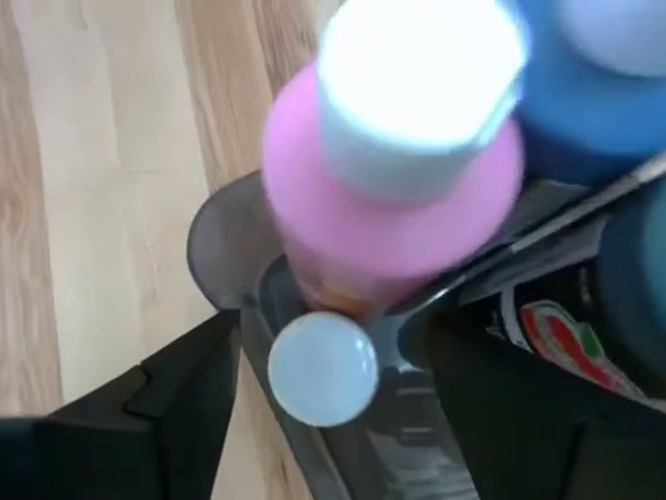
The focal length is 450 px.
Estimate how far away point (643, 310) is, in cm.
7.9
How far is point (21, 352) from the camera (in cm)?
22.2
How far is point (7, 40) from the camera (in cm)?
26.1
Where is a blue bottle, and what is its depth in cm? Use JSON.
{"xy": [641, 84], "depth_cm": 7.1}
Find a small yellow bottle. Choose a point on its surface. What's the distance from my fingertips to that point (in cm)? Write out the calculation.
Where the fingertips would meet: at (338, 328), depth ≈ 10.9 cm
Small yellow bottle: at (323, 368), depth ≈ 11.3 cm
Forward = object depth − fingertip depth = 11.3 − 10.9 = 0.4 cm
Right of the fingertips ≈ -0.3 cm
Down from the fingertips ≈ 1.1 cm
Straight-line distance = √(forward² + right² + down²) = √(0.4² + (-0.3)² + 1.1²) = 1.2 cm
